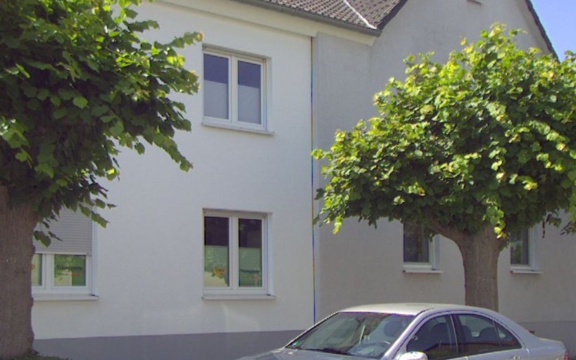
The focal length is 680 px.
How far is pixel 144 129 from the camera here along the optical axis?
5914mm

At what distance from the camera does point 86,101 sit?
19.1ft

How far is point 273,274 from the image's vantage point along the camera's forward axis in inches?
475

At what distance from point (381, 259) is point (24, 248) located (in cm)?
872

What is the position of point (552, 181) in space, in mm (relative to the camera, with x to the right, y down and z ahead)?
(3803, 65, 10591)

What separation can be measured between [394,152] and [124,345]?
16.2ft

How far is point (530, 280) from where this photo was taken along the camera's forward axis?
649 inches

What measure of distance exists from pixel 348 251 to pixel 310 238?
905 mm

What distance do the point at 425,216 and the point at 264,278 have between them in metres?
3.28

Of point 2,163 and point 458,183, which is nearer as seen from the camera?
point 2,163

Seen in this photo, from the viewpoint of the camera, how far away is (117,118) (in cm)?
579

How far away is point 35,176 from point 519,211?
7.39m

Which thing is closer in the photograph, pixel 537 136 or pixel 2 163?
pixel 2 163

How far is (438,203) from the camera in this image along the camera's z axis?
33.3 feet

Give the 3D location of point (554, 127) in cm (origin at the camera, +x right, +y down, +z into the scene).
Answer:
(349, -62, 977)

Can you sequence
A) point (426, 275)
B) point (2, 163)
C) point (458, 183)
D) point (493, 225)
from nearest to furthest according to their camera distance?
point (2, 163)
point (493, 225)
point (458, 183)
point (426, 275)

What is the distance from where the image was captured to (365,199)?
9.88 meters

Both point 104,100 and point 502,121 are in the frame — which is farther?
point 502,121

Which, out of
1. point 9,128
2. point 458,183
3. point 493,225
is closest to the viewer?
point 9,128

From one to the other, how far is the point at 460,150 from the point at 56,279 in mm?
6070

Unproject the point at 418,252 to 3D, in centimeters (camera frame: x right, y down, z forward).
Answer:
(272, 151, 1480)

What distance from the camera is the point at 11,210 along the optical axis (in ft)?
19.7

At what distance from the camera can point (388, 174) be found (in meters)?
9.89
